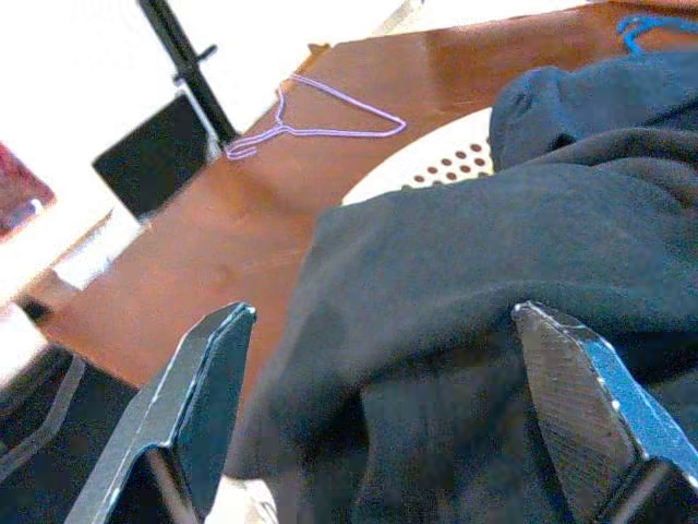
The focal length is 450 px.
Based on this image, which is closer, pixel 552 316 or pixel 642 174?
pixel 552 316

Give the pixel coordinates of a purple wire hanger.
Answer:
(316, 132)

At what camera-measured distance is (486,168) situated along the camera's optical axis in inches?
12.16

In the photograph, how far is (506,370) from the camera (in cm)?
11.3

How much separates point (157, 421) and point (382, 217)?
0.403 ft

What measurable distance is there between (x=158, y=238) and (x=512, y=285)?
510 mm

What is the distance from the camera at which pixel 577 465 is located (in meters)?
0.079

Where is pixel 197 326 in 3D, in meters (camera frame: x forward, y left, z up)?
(0.093, 0.032, -0.014)

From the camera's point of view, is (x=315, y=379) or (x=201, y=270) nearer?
(x=315, y=379)

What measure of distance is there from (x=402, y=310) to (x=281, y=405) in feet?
0.152

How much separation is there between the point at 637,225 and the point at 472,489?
3.73 inches

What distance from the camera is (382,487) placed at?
0.120m

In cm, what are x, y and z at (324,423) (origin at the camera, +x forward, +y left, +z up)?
(13.1, 0.8, -4.8)

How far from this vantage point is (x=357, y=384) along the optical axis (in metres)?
0.125

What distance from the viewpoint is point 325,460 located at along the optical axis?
13.2 centimetres

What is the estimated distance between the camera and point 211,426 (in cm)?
7.8

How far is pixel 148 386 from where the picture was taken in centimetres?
7.6

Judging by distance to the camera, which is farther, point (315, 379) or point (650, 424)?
point (315, 379)
